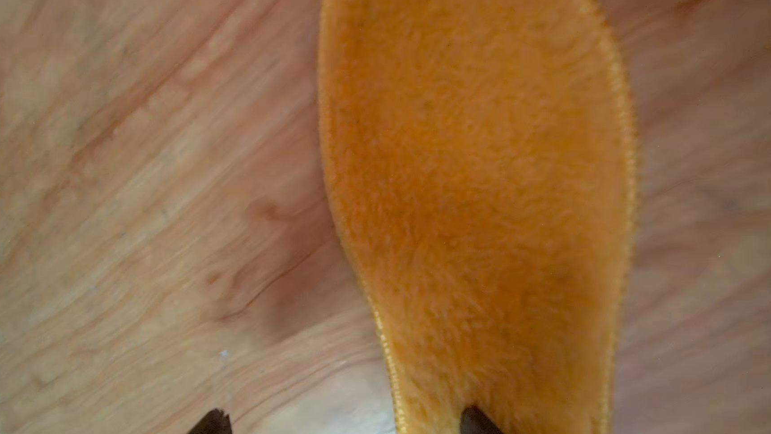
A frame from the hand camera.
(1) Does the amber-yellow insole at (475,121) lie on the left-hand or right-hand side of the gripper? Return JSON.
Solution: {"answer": "right"}
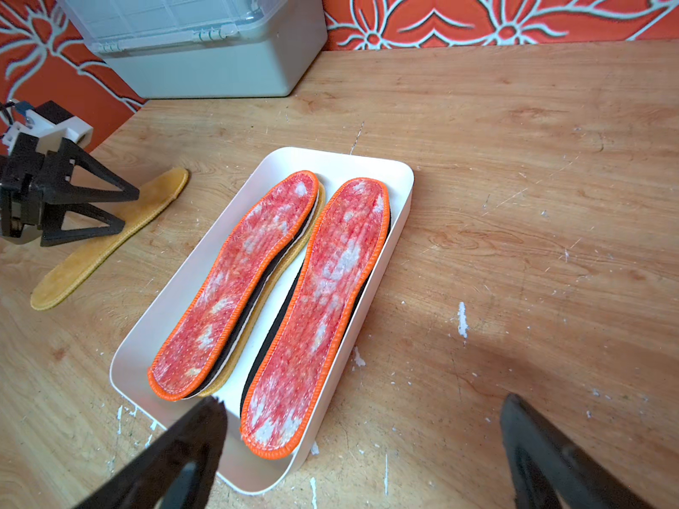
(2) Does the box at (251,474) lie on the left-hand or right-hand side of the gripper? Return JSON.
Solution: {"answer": "left"}
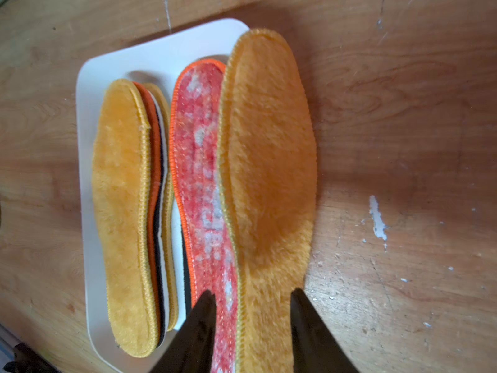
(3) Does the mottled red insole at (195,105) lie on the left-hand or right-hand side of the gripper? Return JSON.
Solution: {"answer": "left"}
